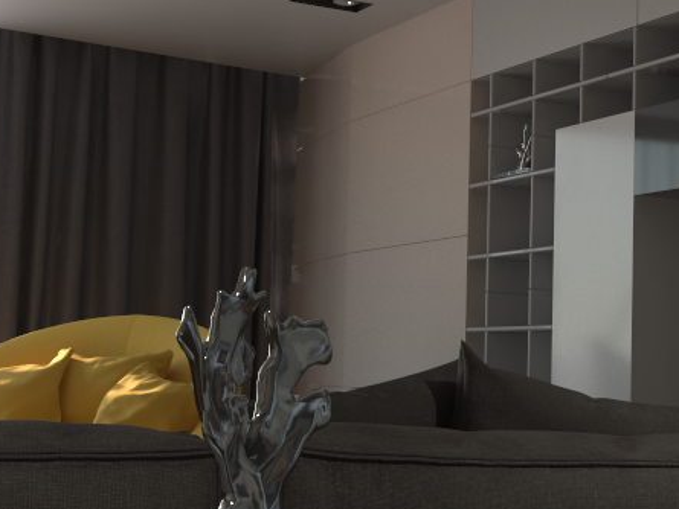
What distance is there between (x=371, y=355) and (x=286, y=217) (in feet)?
5.18

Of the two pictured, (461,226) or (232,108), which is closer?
(461,226)

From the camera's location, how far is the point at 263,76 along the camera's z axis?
791cm

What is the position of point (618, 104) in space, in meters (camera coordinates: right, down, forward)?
(1.12, -0.60, 5.39)

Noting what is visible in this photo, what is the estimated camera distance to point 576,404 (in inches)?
80.5

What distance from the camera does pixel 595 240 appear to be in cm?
516

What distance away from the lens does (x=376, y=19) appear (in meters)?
6.59

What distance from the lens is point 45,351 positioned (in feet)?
19.6

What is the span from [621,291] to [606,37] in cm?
101

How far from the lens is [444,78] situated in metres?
6.24

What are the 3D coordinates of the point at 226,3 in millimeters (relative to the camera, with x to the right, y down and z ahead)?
(-532, -1186, 6396)

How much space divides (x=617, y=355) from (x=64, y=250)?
3.41 metres

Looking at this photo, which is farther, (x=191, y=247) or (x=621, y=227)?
(x=191, y=247)

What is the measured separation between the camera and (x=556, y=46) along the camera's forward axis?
548 centimetres

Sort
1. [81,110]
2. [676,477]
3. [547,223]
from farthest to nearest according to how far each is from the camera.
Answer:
[81,110]
[547,223]
[676,477]

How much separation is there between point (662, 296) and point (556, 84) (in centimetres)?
112

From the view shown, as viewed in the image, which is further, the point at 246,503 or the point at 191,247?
the point at 191,247

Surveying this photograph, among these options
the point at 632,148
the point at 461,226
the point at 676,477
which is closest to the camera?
the point at 676,477

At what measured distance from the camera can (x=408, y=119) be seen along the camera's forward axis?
6525 millimetres

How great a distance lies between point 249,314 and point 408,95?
216 inches

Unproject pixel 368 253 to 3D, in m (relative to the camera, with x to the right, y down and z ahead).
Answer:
(0.15, 0.00, 6.80)

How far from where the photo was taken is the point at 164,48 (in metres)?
7.30

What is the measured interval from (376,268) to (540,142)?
1403 millimetres
